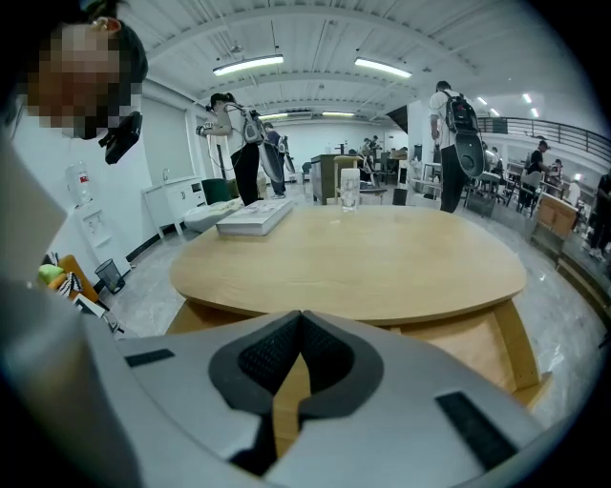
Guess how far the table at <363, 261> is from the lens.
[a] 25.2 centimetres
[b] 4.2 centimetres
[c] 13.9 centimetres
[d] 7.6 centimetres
a
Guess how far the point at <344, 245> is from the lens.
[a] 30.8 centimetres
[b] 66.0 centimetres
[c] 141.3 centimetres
a
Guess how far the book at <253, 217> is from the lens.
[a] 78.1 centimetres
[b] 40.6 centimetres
b
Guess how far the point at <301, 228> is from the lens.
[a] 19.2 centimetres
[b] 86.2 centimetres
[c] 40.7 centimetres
c
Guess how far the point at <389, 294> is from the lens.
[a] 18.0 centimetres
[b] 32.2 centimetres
a
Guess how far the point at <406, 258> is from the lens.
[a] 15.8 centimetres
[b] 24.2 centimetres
b
